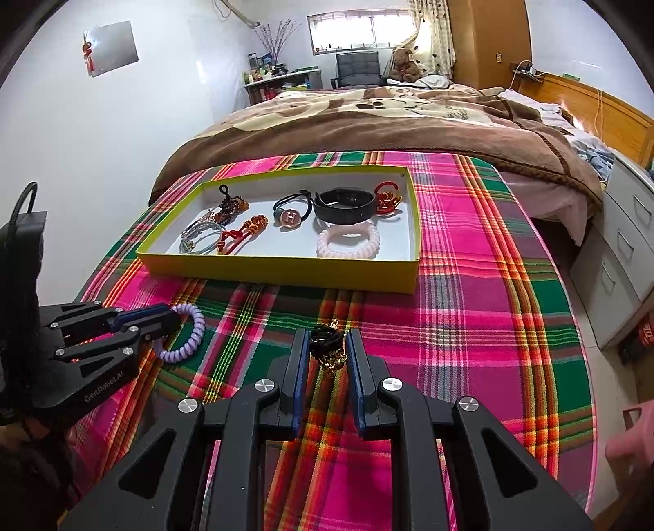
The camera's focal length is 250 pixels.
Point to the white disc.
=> not visible
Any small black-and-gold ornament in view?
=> yes
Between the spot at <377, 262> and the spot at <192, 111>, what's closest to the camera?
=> the spot at <377, 262>
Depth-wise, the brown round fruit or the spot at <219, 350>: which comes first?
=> not in frame
